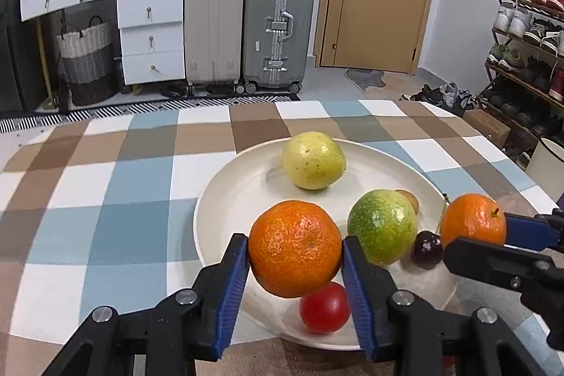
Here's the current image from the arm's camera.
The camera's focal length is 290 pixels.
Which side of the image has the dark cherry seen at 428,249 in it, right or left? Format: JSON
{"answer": "right"}
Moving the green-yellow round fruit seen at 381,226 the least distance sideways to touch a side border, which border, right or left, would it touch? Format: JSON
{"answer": "right"}
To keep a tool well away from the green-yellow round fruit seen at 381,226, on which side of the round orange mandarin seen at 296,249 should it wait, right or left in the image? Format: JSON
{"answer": "left"}
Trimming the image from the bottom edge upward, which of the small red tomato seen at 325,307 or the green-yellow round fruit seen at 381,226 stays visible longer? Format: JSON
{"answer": "the green-yellow round fruit"}
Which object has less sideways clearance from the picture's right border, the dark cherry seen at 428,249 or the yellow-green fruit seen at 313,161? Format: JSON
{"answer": "the dark cherry"}
